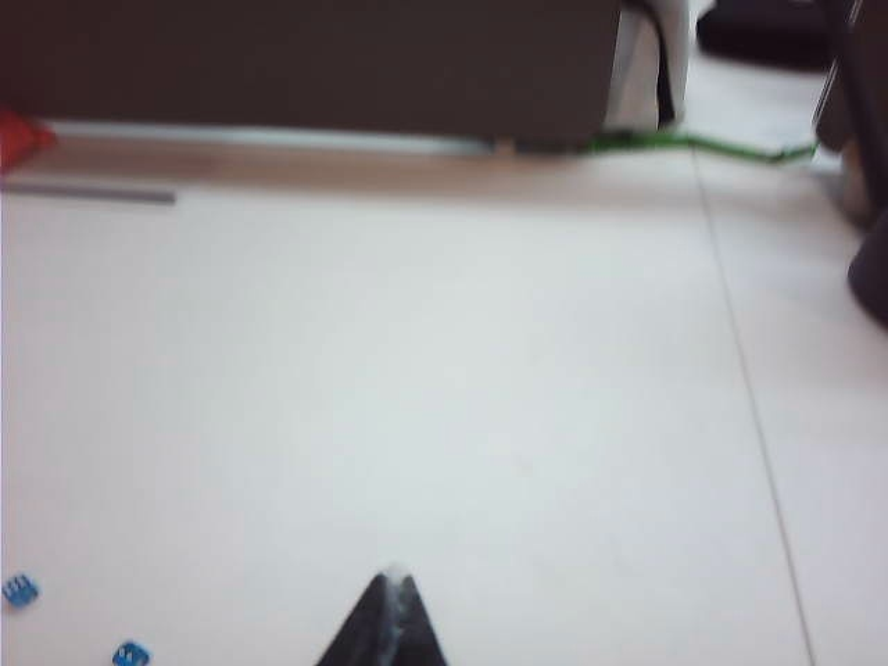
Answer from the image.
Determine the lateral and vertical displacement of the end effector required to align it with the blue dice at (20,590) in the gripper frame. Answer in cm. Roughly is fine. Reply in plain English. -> The alignment correction needed for the blue dice at (20,590) in gripper coordinates is 22 cm to the left and 21 cm down.
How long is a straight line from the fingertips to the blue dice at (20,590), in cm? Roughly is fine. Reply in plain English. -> The blue dice at (20,590) is located 33 cm from the end effector's fingertips.
